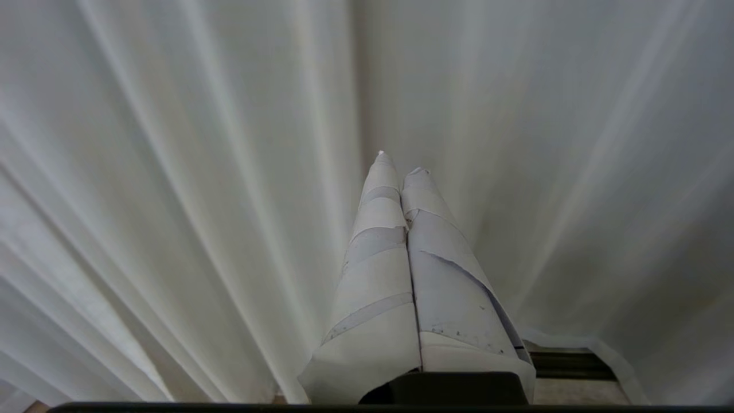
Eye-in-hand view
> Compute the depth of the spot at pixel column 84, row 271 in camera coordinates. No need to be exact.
About 55 cm.
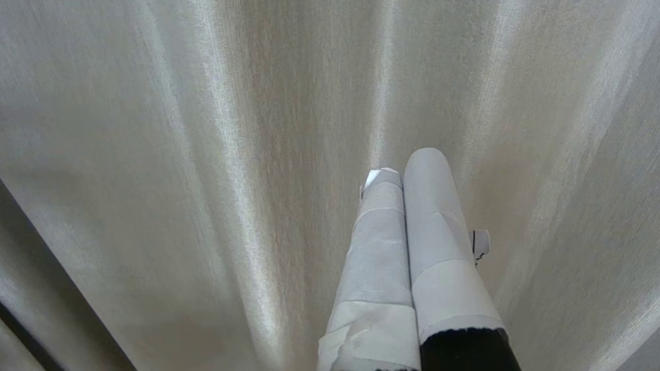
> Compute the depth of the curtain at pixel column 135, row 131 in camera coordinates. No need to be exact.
About 50 cm.
